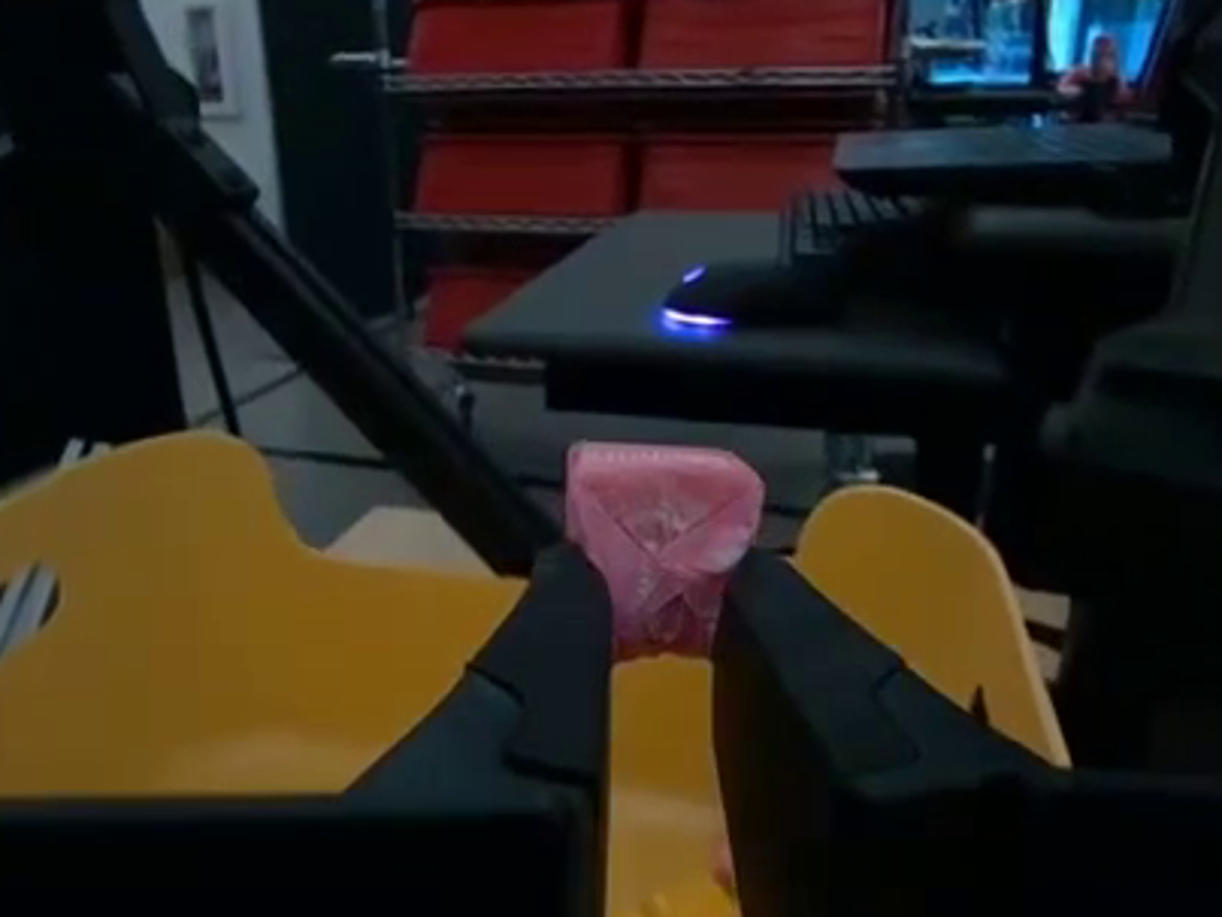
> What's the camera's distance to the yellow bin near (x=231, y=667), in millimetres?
345 mm.
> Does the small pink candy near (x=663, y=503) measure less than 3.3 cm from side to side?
Yes.
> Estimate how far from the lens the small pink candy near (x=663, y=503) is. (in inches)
3.9 in.
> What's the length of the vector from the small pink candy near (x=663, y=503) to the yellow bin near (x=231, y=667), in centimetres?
28.6 cm.
